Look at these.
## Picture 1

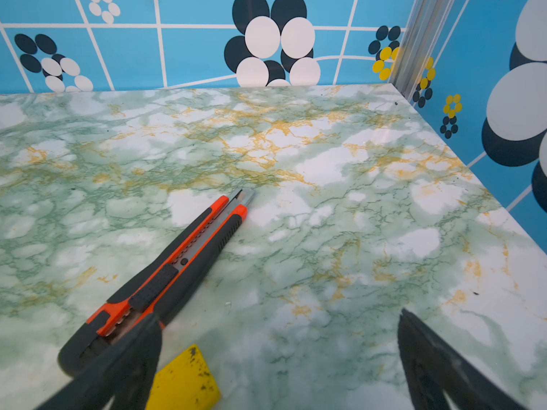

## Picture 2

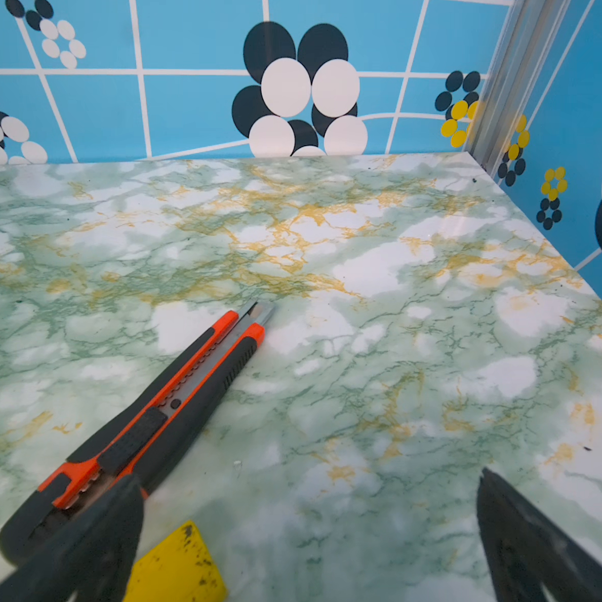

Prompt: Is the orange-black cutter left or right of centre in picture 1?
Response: left

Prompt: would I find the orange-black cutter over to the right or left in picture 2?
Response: left

